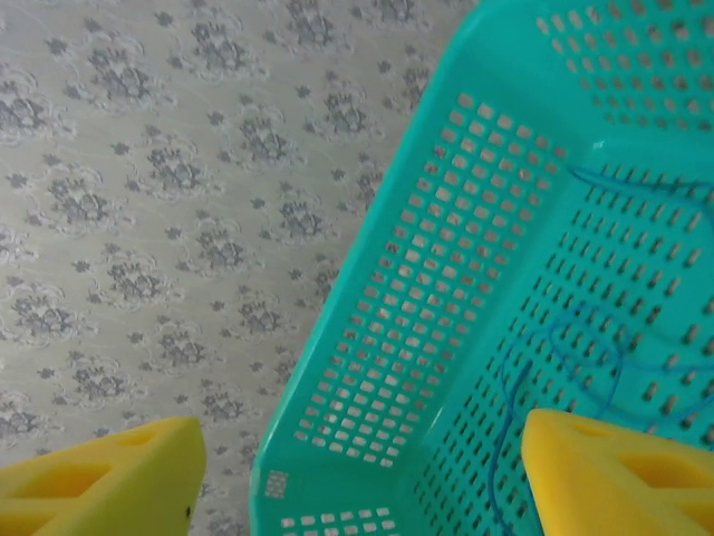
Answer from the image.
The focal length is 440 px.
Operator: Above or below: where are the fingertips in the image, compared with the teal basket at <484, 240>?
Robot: below
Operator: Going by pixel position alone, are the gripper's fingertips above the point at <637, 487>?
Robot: yes
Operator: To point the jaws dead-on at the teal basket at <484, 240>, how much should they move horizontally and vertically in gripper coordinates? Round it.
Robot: 8cm right, 3cm down
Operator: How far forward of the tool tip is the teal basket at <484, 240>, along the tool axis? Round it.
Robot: 19cm
